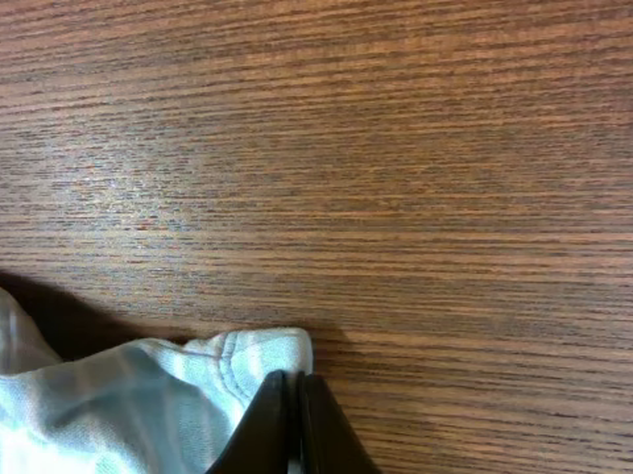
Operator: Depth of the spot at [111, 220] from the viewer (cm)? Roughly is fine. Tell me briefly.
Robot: The estimated depth of the spot at [111, 220] from the camera is 11 cm.
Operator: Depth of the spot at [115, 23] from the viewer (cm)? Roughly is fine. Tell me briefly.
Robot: The estimated depth of the spot at [115, 23] from the camera is 11 cm.
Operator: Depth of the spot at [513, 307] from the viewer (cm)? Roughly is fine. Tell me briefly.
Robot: The estimated depth of the spot at [513, 307] from the camera is 10 cm.
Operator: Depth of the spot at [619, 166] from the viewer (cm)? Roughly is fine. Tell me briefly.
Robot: The estimated depth of the spot at [619, 166] from the camera is 9 cm.
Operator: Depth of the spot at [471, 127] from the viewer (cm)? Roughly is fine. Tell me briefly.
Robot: The estimated depth of the spot at [471, 127] from the camera is 10 cm.
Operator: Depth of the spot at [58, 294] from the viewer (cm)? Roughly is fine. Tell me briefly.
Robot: The estimated depth of the spot at [58, 294] from the camera is 12 cm.
